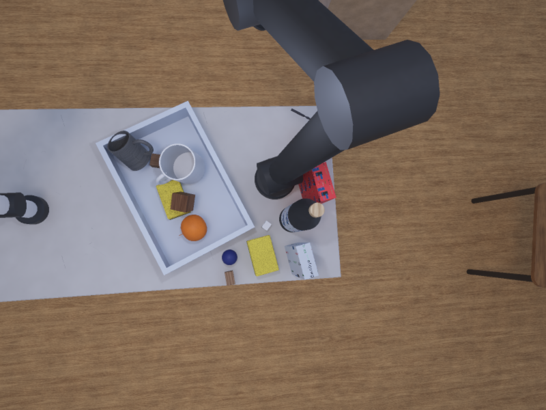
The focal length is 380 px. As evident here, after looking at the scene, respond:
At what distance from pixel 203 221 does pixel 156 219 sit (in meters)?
0.14

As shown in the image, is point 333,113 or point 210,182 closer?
point 333,113

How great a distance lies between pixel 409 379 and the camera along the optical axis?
1.93 m

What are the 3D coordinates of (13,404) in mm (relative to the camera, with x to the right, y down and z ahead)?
(-1144, 879, 1690)

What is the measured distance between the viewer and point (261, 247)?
3.424ft

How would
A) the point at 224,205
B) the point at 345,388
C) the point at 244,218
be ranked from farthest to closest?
the point at 345,388
the point at 224,205
the point at 244,218

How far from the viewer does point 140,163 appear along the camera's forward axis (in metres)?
1.00

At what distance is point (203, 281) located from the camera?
3.445ft

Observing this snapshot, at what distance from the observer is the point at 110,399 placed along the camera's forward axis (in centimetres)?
174.2

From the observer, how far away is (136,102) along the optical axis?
1.89 metres

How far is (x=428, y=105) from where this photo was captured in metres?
0.38

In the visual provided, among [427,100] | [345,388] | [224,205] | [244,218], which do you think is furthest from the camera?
[345,388]

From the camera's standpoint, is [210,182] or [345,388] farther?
[345,388]

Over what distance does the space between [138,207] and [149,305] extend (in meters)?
0.93

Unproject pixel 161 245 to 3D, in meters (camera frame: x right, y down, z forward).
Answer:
(-0.304, 0.111, 1.042)

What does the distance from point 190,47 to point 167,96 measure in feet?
0.93

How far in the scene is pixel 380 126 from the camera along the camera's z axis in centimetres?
37.7

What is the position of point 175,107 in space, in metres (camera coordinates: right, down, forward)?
(-0.258, -0.258, 1.013)

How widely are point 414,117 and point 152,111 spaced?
86.3 cm

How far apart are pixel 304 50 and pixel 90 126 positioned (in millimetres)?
829

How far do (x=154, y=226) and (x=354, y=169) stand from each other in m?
1.24

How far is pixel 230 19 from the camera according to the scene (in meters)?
0.54

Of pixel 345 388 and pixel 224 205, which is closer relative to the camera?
pixel 224 205
